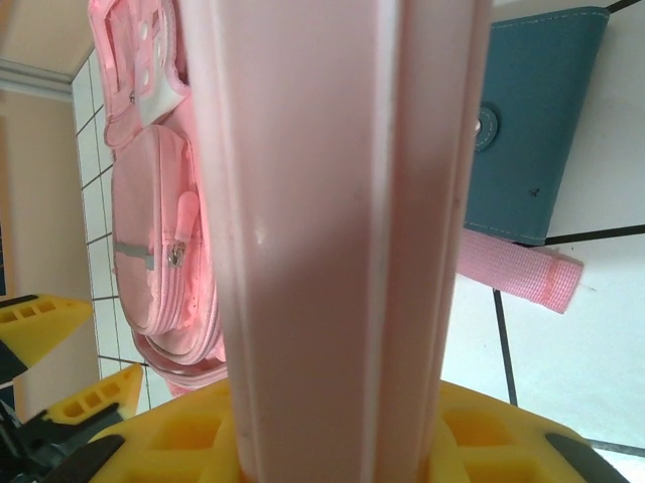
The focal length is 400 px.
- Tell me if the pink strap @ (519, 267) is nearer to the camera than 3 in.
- No
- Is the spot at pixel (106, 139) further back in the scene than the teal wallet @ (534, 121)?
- Yes
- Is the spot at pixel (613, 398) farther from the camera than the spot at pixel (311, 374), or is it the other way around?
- The spot at pixel (613, 398) is deeper.
